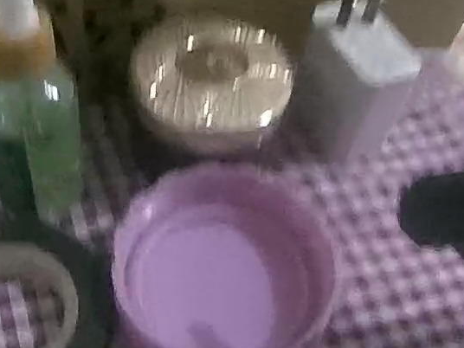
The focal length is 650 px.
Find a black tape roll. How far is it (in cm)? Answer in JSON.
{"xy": [6, 309], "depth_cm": 19.3}
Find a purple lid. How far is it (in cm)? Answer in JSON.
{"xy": [224, 273], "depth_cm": 20.8}
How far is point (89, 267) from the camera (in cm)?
19.1
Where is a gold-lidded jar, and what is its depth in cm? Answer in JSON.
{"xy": [209, 84], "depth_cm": 20.1}
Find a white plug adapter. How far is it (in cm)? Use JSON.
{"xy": [357, 74], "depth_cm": 21.1}
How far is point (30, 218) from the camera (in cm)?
19.8
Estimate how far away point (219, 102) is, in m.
0.199
